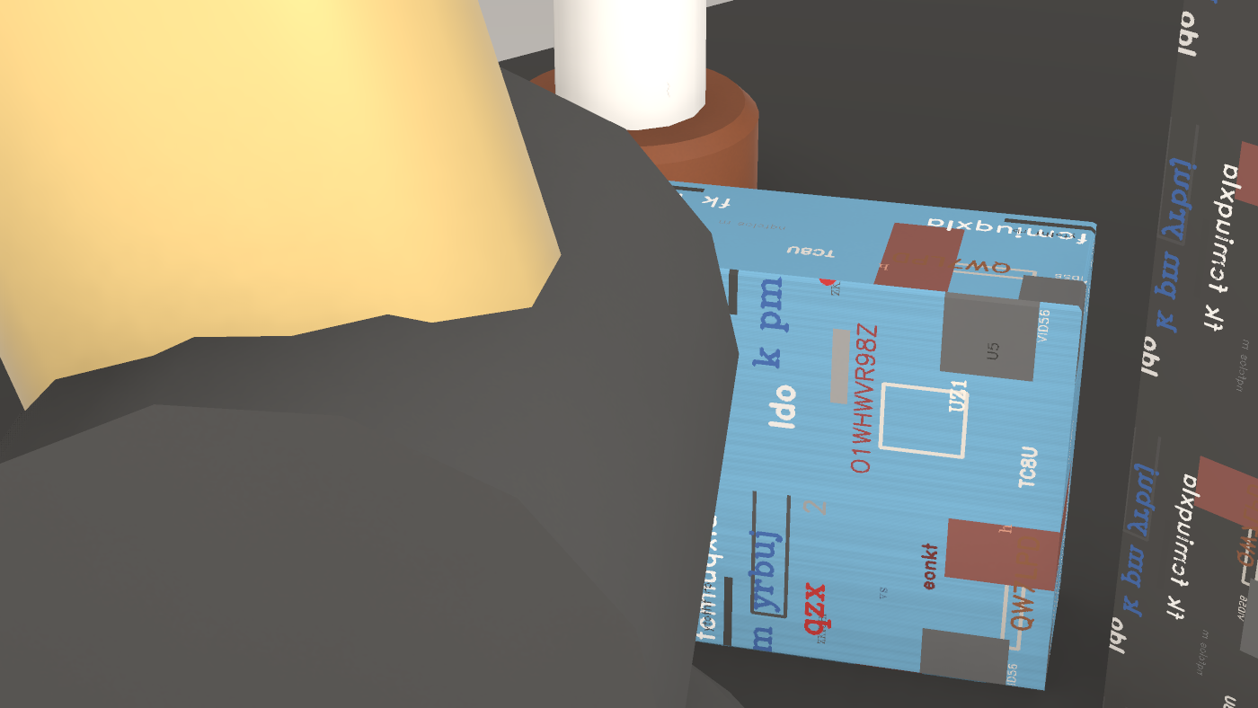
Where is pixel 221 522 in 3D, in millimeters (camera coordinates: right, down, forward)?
(-52, 22, 295)

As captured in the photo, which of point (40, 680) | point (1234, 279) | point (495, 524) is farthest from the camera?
point (1234, 279)

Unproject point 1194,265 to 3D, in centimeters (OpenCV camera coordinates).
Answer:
(10.0, -1.6, 40.7)

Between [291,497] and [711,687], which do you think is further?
[711,687]

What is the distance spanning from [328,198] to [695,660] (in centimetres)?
21.4

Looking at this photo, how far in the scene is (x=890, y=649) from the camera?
0.481 m

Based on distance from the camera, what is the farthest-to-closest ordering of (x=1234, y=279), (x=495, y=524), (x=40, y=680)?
(x=1234, y=279)
(x=40, y=680)
(x=495, y=524)

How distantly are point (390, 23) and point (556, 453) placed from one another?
2.39 inches

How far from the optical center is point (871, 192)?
0.693 metres

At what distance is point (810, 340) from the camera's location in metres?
0.451

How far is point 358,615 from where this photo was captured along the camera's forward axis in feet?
0.983

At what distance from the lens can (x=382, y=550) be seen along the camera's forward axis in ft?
0.965

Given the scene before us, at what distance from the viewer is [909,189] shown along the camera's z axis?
2.279 feet

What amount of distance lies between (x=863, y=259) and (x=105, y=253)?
0.631 ft

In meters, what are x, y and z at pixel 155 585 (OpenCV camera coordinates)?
(-0.062, 0.030, 0.301)

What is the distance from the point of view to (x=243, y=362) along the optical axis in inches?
11.68

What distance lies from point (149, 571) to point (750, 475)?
19.1 centimetres

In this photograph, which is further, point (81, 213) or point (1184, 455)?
point (1184, 455)

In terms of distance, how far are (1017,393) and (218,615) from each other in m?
0.195

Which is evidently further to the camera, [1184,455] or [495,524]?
[1184,455]

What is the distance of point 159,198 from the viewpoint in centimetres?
29.4

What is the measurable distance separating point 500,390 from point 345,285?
0.025 m

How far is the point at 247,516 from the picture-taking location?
29.4 centimetres
